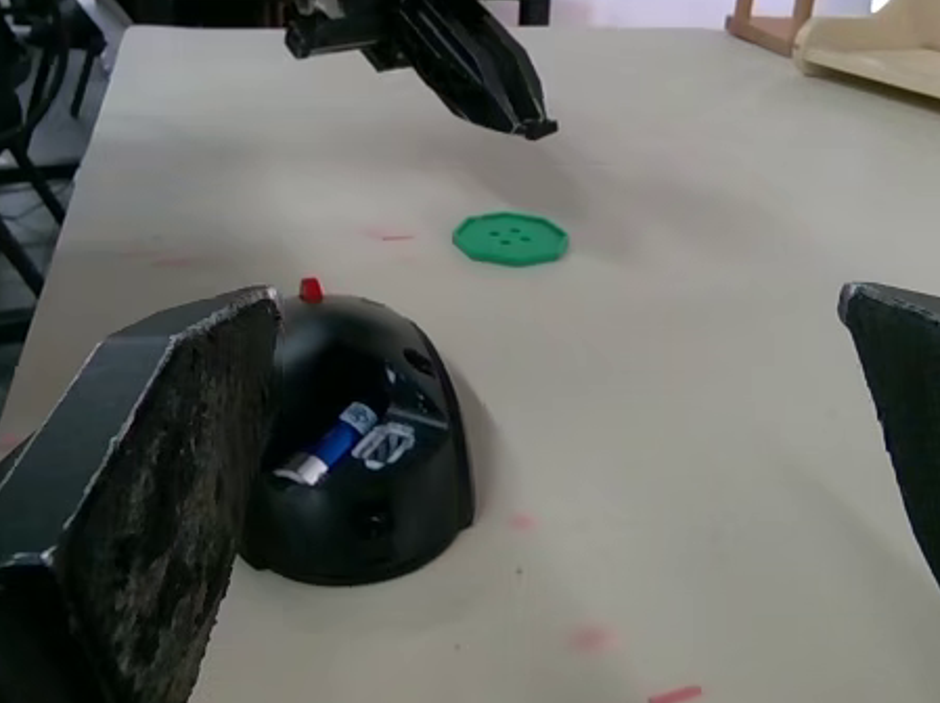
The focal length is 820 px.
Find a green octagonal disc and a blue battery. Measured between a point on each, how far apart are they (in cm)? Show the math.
Green octagonal disc: pixel (509, 239), depth: about 33.8 cm
Blue battery: pixel (308, 465), depth: about 18.1 cm
Offset in the image plane: about 7.2 cm
Depth offset = 33.8 - 18.1 = 15.7 cm
Straight-line distance = sqrt(offset in the image plane^2 + depth offset^2) = sqrt(7.2^2 + 15.7^2) = 17.3 cm
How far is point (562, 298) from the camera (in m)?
0.30
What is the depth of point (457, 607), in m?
0.17
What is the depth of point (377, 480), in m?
0.18
